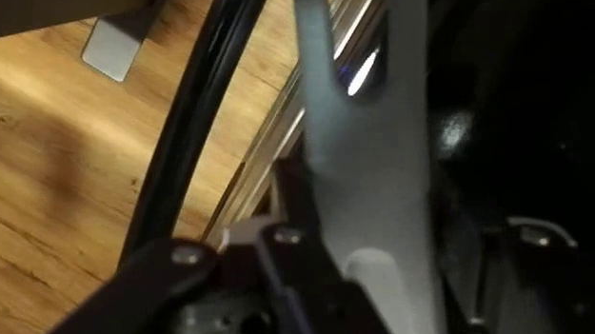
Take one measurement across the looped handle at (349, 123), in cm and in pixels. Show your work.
Physical size ≈ 3.0 cm
Endpoints: (303, 126), (427, 119)
Size in pixels = √((427 - 303)² + (126 - 119)²) = 124 px
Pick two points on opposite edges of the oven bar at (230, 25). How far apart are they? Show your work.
Physical size ≈ 2.3 cm
Endpoints: (207, 15), (250, 35)
Size in pixels = √((250 - 207)² + (35 - 15)²) = 47 px
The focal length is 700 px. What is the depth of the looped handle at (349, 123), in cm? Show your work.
Depth = focal length × physical size / size in pixels = 700 × 3.0 / 124 = 16.9 cm
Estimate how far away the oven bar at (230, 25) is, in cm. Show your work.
Depth = focal length × physical size / size in pixels = 700 × 2.3 / 47 = 34.3 cm
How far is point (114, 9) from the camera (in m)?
0.873
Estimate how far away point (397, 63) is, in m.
0.165
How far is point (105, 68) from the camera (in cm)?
112.2
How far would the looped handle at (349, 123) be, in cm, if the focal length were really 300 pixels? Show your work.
Depth = focal length × physical size / size in pixels = 300 × 3.0 / 124 = 7.3 cm
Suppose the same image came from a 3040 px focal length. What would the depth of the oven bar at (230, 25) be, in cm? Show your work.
Depth = focal length × physical size / size in pixels = 3040 × 2.3 / 47 = 148.8 cm
